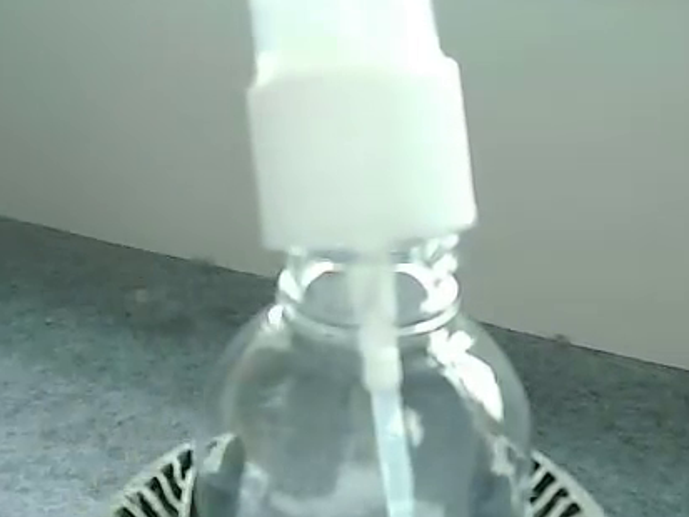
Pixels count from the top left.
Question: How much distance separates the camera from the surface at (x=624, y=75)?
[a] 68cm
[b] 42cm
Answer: b

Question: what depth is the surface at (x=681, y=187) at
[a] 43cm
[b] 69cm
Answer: a

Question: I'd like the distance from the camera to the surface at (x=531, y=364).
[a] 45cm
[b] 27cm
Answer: a

